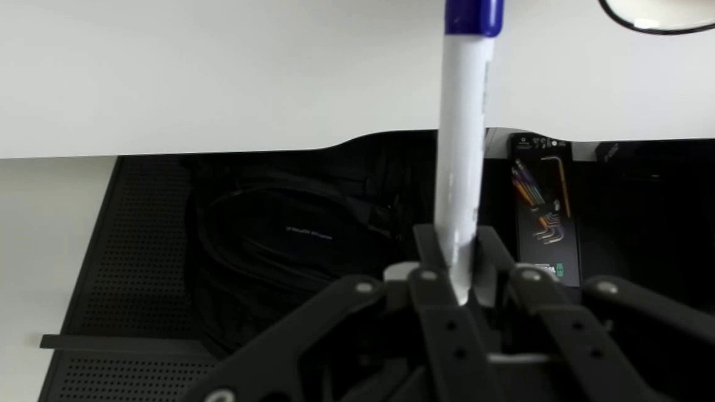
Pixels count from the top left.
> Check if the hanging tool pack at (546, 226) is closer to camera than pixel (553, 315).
no
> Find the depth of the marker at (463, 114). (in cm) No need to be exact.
14 centimeters, roughly.
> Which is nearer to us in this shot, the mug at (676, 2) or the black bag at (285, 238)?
It looks like the mug is nearer.
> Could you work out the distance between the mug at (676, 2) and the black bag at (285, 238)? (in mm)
Looks like 464 millimeters.
